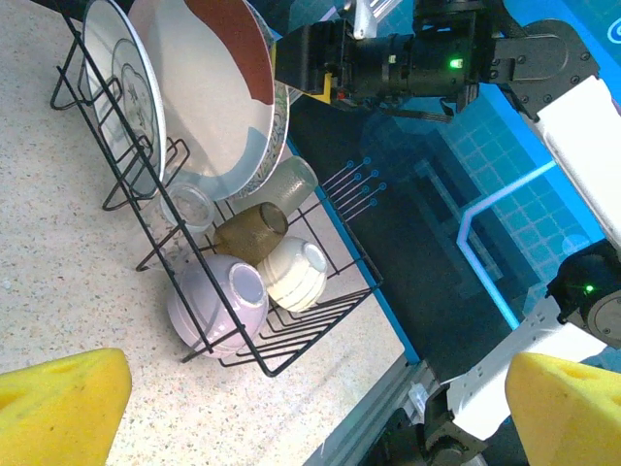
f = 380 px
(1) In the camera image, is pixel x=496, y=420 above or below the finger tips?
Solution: below
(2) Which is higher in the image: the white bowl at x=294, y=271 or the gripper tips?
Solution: the white bowl at x=294, y=271
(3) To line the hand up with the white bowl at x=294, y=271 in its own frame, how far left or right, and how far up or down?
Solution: left: 0.030 meters; down: 0.207 meters
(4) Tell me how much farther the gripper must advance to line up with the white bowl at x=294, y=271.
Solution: 0.365 meters
